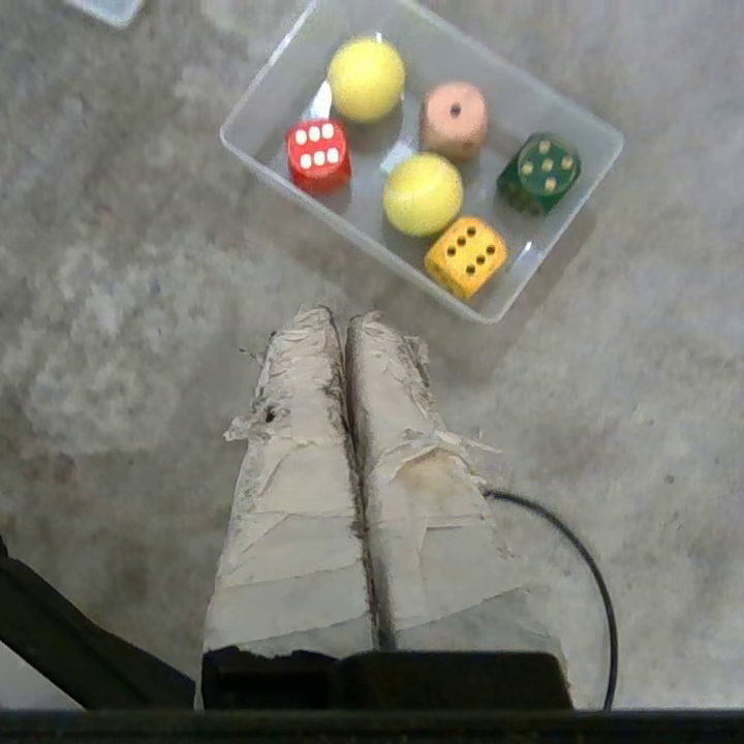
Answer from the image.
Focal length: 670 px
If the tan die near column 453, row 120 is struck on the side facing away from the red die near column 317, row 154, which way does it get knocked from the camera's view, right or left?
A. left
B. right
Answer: A
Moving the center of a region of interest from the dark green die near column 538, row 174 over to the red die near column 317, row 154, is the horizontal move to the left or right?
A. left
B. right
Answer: A
